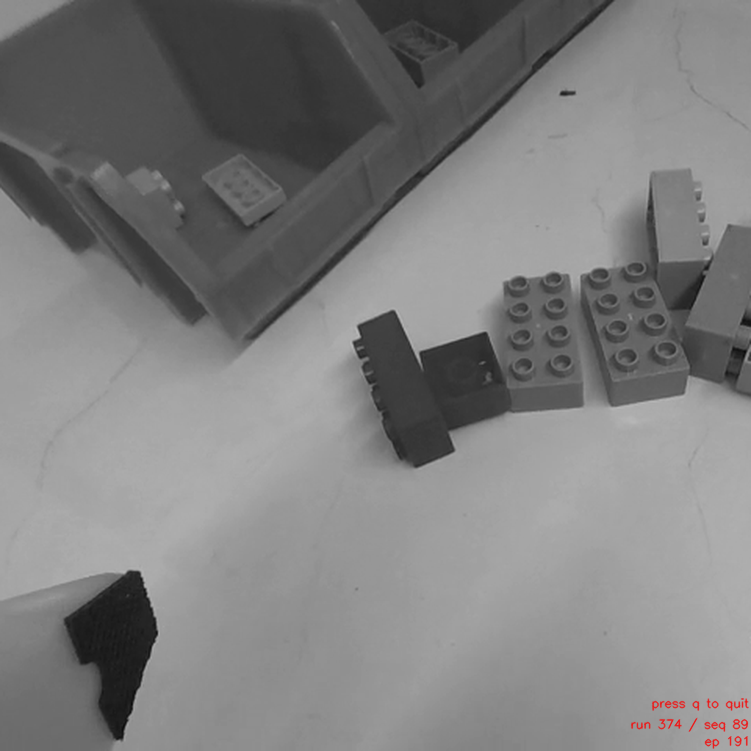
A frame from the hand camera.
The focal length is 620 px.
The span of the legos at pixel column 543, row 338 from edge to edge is 30 mm.
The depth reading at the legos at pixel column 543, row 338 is 270 mm.
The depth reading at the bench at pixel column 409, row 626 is 226 mm.
